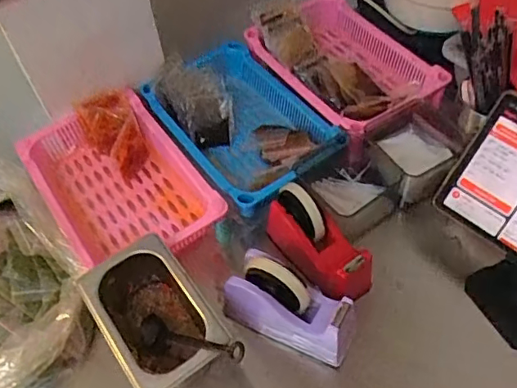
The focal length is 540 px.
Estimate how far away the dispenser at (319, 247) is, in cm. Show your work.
Endpoints: (271, 201), (366, 293)
Physical size ~ 16.7 cm
Size in the image = sqrt((366 - 271)**2 + (293 - 201)**2) = 132 px
Depth = focal length * physical size / size in the image = 540 * 16.7 / 132 = 68.3 cm
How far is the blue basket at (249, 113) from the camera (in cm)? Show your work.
Endpoints: (194, 60), (297, 178)
Physical size ~ 23.6 cm
Size in the image = sqrt((297 - 194)**2 + (178 - 60)**2) = 157 px
Depth = focal length * physical size / size in the image = 540 * 23.6 / 157 = 81.2 cm
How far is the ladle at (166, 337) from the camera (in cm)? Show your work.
Endpoints: (140, 326), (243, 359)
Physical size ~ 11.9 cm
Size in the image = sqrt((243 - 140)**2 + (359 - 326)**2) = 108 px
Depth = focal length * physical size / size in the image = 540 * 11.9 / 108 = 59.5 cm
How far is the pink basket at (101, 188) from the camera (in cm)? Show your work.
Endpoints: (126, 92), (204, 232)
Physical size ~ 22.4 cm
Size in the image = sqrt((204 - 126)**2 + (232 - 92)**2) = 160 px
Depth = focal length * physical size / size in the image = 540 * 22.4 / 160 = 75.6 cm
